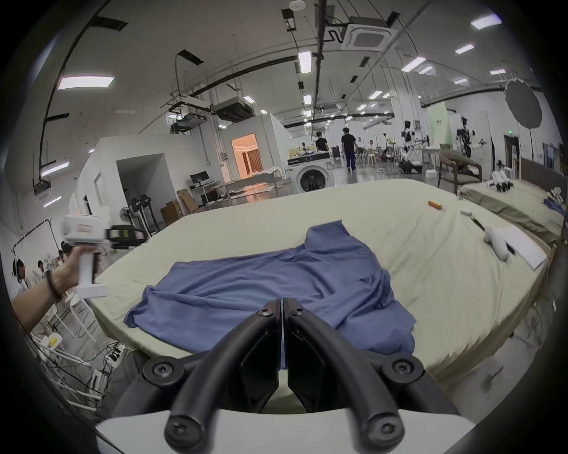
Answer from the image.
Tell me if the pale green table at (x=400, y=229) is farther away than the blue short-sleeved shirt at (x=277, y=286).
Yes.
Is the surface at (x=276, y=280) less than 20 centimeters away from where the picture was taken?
No.
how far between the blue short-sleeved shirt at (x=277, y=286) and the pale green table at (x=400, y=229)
Around 402 millimeters.
